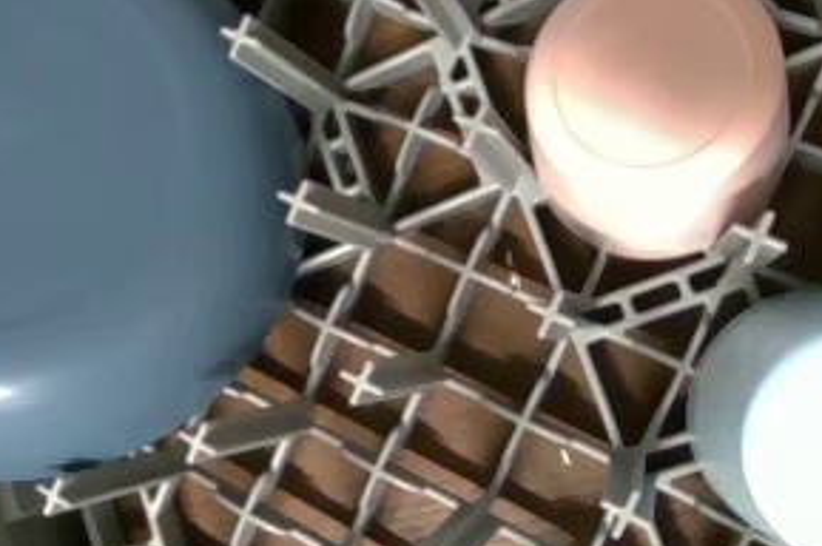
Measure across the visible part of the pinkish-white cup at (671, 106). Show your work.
Real size: about 5.6 cm
Edge pixels: (529, 121), (786, 94)
Size in pixels = sqrt((786 - 529)^2 + (121 - 94)^2) = 258 px
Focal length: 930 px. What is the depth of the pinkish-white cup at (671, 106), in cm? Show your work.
Depth = focal length * real size / size in pixels = 930 * 5.6 / 258 = 20.2 cm
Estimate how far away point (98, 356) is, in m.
0.270
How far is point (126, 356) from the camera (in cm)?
27.3
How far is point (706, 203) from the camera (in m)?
0.224
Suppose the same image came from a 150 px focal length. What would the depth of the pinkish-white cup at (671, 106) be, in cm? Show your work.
Depth = focal length * real size / size in pixels = 150 * 5.6 / 258 = 3.3 cm
